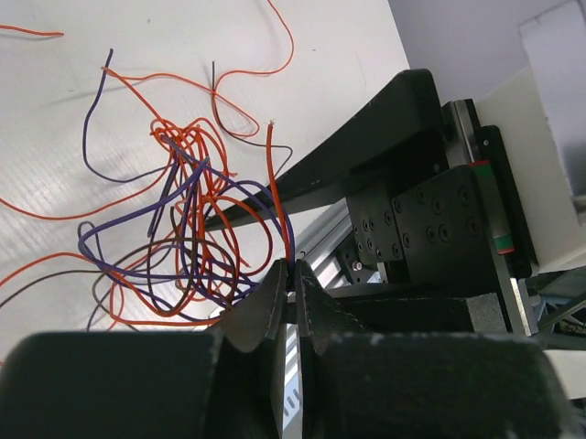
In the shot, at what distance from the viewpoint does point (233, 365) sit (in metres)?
0.042

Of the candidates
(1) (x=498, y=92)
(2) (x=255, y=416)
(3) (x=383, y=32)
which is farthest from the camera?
(3) (x=383, y=32)

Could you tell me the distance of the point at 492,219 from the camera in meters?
0.109

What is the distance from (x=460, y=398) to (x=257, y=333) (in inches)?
2.02

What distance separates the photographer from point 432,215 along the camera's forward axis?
12.9 cm

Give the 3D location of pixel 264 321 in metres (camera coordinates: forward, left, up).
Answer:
(0.083, 0.004, -0.022)

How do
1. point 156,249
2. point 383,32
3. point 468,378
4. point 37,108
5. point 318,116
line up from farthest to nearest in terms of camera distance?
point 383,32
point 318,116
point 156,249
point 37,108
point 468,378

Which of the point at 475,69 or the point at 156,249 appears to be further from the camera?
the point at 475,69

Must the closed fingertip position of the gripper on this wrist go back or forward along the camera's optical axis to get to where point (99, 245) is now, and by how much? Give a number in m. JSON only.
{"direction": "forward", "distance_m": 0.142}

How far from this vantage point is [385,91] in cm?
12.3

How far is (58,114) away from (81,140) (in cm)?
2.4

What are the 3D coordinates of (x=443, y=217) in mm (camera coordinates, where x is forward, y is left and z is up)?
(123, -56, 4)

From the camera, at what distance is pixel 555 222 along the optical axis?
10.2 cm

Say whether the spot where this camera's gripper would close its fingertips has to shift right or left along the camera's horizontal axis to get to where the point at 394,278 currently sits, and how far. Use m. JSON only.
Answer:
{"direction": "right", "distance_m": 0.055}

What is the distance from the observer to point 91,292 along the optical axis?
0.287m

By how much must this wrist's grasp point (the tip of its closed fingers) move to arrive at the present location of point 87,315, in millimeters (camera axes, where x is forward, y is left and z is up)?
(136, 152, -52)

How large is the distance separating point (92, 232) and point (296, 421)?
306mm

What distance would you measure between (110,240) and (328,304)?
0.833ft

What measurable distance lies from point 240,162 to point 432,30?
0.484 meters

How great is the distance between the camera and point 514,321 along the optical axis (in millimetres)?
104

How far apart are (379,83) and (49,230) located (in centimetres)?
48.3

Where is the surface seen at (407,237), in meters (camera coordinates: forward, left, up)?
(0.147, -0.052, -0.004)

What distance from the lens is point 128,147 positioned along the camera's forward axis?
0.308 m

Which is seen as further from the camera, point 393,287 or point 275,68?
point 275,68

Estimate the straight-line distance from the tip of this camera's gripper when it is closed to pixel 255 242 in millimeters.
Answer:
244

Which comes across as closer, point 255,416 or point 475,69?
point 255,416

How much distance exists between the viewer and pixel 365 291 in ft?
0.534
